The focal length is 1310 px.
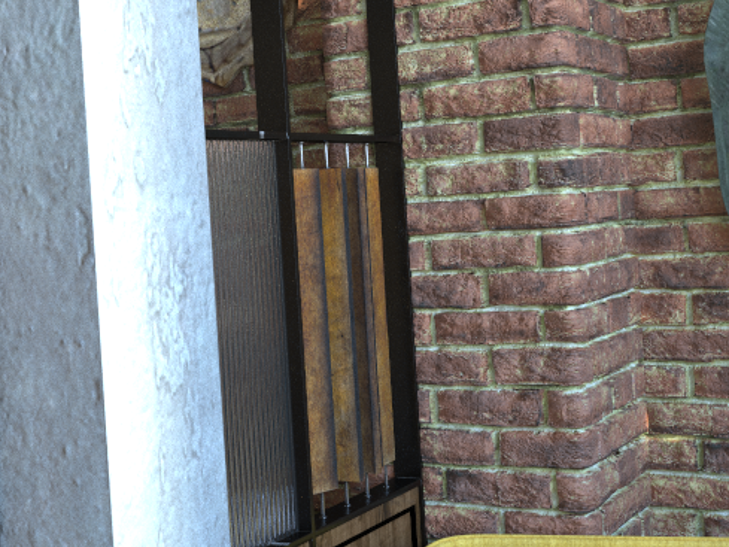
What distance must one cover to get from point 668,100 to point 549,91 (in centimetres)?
37

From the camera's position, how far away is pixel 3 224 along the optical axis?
122 centimetres

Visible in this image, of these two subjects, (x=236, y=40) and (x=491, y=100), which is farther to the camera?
(x=236, y=40)

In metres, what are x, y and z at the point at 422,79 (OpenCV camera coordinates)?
(0.10, -0.33, 2.27)

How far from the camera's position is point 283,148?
6.36 feet

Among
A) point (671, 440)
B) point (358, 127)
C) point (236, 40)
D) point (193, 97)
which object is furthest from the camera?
point (236, 40)

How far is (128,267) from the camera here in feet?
3.99

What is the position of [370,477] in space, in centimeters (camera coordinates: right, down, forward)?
(1, 36, 237)

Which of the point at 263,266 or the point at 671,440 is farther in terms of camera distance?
the point at 671,440

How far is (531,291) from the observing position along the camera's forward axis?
2212mm

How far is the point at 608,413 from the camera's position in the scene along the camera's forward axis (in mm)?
2307

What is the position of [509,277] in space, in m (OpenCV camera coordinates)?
(0.24, 0.01, 2.23)

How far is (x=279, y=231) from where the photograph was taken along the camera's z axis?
1949 mm

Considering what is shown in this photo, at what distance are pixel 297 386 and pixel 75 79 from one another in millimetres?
880

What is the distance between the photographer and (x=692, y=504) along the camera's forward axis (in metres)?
2.49

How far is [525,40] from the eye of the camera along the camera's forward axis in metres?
2.18

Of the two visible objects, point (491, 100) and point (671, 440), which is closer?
point (491, 100)

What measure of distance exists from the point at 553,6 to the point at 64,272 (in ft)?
3.97

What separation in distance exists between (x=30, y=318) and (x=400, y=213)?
1157mm

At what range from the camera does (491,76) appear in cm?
223

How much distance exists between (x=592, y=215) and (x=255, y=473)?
76 centimetres

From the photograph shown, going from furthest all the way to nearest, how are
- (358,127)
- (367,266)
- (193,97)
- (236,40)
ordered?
(236,40) > (358,127) > (367,266) > (193,97)

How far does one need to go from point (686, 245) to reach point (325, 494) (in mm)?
913
